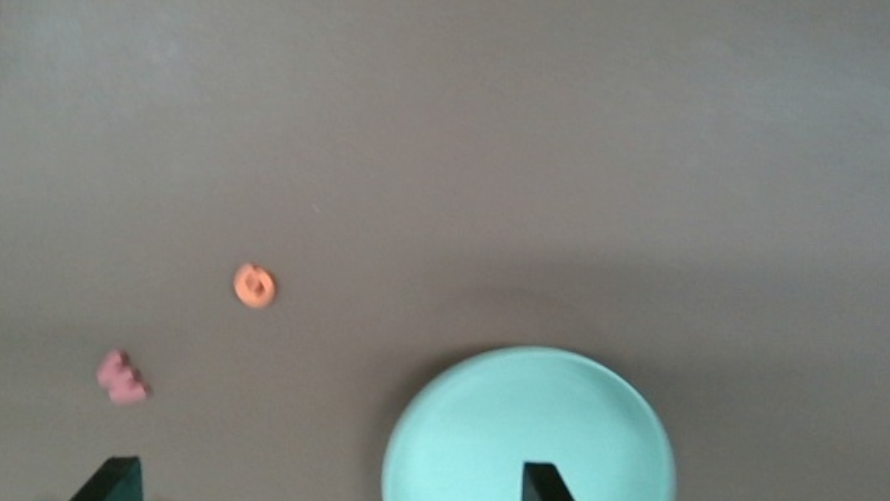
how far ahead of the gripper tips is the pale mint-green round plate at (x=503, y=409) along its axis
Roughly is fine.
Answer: Close to 28cm.
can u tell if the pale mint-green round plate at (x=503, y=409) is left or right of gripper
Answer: Should be right.
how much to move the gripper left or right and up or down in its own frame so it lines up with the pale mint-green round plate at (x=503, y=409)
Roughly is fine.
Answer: It's 10cm to the right and 9cm down.
